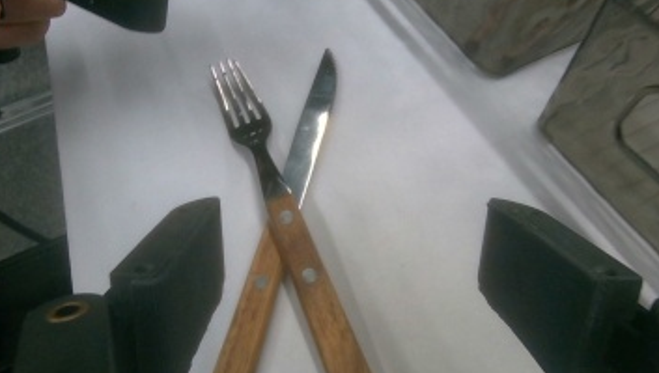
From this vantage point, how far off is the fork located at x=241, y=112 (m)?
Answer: 0.228 m
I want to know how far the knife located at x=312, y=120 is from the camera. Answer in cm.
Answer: 22.1 cm
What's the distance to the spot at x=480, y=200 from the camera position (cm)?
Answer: 19.3 cm
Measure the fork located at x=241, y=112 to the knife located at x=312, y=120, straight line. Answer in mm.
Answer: 41 mm
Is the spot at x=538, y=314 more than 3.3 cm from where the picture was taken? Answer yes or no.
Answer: yes
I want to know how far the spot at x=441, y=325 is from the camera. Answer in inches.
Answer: 6.5 in
